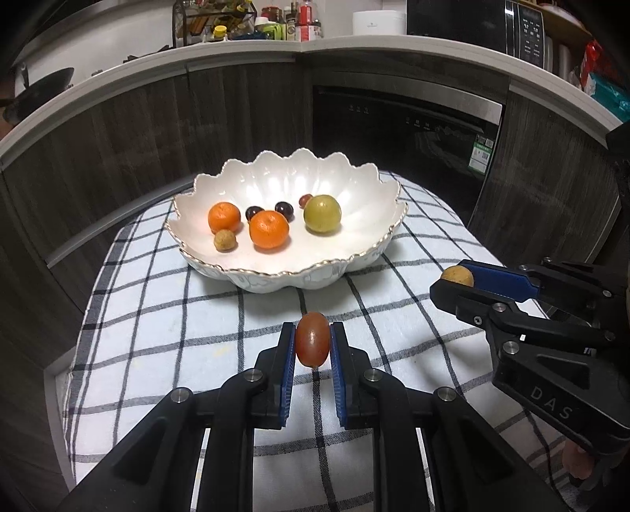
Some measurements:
Query: If pixels are streamed from the bottom row upward, does the green round fruit near (322,210) arrive after the reddish oval grape near (314,329)?
[a] no
[b] yes
Result: b
Query: Working up from the photo's lower edge, would the green round fruit near (322,210) be met later than the reddish oval grape near (314,329)?
[a] yes
[b] no
Result: a
